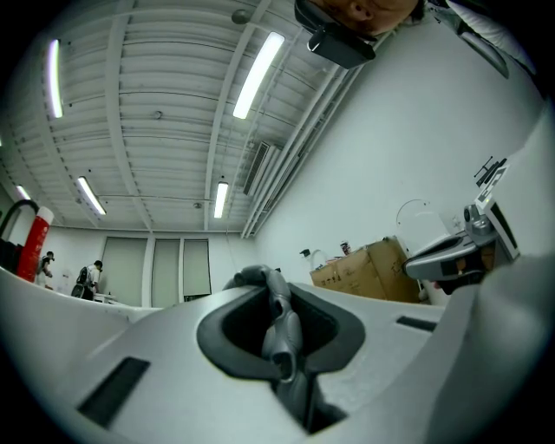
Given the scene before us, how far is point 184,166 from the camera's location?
2084mm

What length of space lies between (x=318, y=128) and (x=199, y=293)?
4697 millimetres

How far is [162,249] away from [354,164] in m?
4.858

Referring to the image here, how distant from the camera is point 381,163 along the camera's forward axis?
1297mm

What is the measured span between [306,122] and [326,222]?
186.5cm

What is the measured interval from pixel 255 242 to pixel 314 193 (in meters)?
2.799

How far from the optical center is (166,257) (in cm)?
292.6

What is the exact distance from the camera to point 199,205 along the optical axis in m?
2.616

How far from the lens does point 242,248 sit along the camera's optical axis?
13.328ft

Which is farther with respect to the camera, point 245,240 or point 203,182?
point 245,240

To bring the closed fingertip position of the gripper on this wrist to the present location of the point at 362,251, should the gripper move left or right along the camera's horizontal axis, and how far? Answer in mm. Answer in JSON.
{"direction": "right", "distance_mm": 481}

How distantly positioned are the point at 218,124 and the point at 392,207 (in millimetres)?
2590

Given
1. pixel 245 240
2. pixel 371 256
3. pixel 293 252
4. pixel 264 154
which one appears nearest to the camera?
pixel 371 256

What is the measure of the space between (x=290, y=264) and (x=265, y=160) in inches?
84.92

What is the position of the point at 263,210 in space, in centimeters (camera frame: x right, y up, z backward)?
(-39.3, 30.2, -356.4)

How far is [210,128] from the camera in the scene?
1.731 m

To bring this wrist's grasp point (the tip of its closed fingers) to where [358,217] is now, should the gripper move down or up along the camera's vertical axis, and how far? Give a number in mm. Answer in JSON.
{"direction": "up", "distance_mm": 106}

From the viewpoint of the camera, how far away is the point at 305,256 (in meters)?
2.252

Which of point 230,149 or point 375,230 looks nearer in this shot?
point 375,230

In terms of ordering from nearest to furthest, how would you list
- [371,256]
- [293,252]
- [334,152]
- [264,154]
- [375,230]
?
[371,256] < [375,230] < [334,152] < [264,154] < [293,252]

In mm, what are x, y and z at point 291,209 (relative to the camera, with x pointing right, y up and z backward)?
(314, 259, -2837)

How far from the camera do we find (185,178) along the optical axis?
2279 mm

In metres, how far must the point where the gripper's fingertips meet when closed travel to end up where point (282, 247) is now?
2.943

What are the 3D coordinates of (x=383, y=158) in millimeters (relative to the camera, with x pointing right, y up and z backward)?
(1316, 783, -1264)

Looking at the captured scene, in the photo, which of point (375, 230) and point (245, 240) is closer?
point (375, 230)

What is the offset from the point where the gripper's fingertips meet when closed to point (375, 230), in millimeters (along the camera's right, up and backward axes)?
(1165, -55, -1249)

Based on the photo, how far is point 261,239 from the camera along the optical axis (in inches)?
156.91
